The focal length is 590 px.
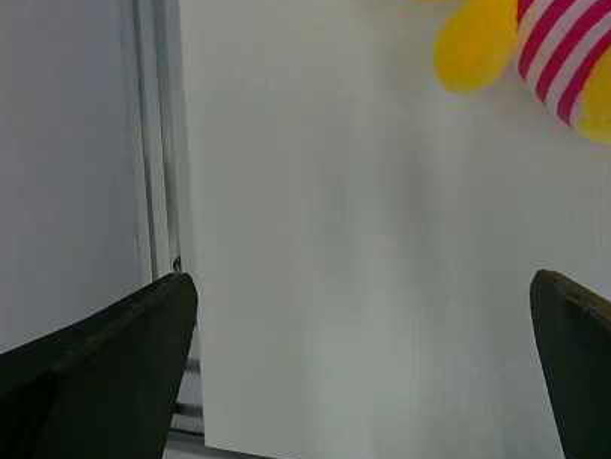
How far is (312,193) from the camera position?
299 mm

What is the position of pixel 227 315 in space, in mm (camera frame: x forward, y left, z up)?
(331, 42, -47)

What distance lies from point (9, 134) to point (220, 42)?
119mm

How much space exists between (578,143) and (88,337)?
0.703ft

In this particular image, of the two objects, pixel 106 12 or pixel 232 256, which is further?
pixel 106 12

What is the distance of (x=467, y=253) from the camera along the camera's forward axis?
27.0 centimetres

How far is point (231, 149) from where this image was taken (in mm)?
316

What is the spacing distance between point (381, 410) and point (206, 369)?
0.105 m

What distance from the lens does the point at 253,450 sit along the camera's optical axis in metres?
0.336

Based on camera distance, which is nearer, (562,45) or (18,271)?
(562,45)

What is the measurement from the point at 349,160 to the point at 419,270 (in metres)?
0.063

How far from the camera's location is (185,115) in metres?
0.326

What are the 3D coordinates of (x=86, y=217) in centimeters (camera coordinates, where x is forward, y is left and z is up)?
(36.1, 12.9, 0.7)

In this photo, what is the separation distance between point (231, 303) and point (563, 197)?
18.2 centimetres

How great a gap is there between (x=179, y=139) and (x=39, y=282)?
0.360 ft

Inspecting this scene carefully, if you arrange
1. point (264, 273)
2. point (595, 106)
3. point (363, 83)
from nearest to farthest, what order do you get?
point (595, 106) < point (363, 83) < point (264, 273)

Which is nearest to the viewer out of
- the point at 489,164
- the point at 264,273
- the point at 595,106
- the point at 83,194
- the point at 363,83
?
the point at 595,106

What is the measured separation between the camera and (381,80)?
0.276 metres

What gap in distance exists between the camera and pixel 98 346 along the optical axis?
0.101 meters

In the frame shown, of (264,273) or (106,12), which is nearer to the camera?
(264,273)

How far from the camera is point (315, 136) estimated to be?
294 millimetres

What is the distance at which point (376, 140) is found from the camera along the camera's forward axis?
28.1 cm

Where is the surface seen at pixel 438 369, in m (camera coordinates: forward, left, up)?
(0.284, -0.065, -0.068)
